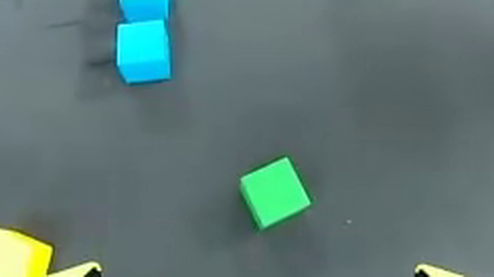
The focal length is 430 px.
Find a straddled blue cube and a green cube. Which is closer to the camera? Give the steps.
Straddled blue cube: pixel (140, 41), depth ≈ 25.8 cm
Green cube: pixel (274, 193), depth ≈ 23.1 cm
Compare the depths: 23.1 < 25.8
Closer: green cube
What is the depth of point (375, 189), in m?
0.264
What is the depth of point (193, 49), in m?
0.291
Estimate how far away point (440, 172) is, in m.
0.270
